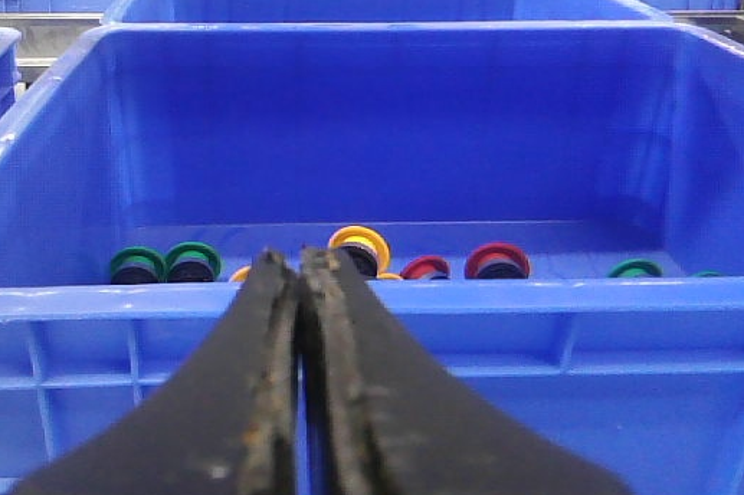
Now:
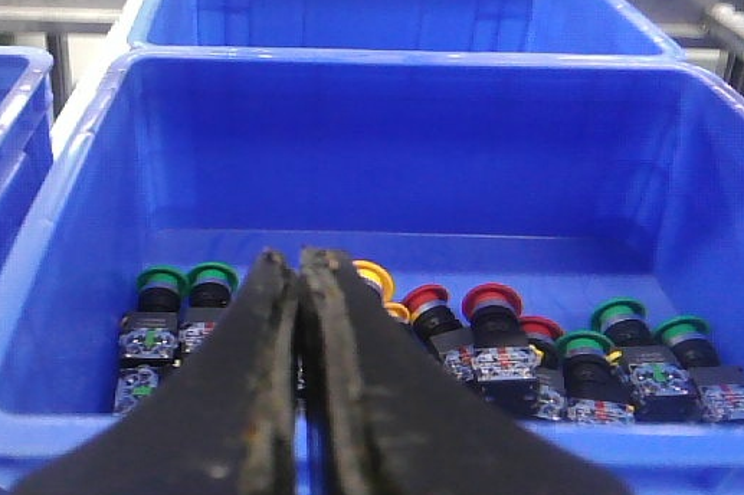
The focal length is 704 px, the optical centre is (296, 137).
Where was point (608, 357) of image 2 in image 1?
hidden
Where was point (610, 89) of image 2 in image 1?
[602, 52]
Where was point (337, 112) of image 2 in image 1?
[321, 86]
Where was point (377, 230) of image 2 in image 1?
[369, 220]
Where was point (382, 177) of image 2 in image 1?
[371, 158]
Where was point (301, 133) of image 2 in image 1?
[284, 110]
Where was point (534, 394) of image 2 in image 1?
hidden
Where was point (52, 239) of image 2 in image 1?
[8, 160]
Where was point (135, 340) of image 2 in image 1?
hidden
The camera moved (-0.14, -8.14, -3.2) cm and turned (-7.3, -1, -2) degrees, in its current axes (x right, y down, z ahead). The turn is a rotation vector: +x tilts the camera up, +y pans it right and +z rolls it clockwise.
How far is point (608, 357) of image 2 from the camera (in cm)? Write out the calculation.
Match in image 1: hidden, so can't triangulate
Estimated depth ≈ 45.8 cm
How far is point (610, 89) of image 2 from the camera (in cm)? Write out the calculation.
Match in image 1: (602, 52)
Lens distortion: small
Without the rotation = (602, 52) rotated by (7.3, 1, 2) degrees = (628, -31)
Shift in y = -31 - 89 = -120 px
Pixels from centre = -31 - 137 = -168 px
Depth = (focal length * move down - pixels from centre * move ahead) / shift = (704 * (-8.14) - (-168) * (-3.2)) / (-120) = (-5730.56 - 537.6) / (-120) = -6268.16 / (-120) = 52.2 cm
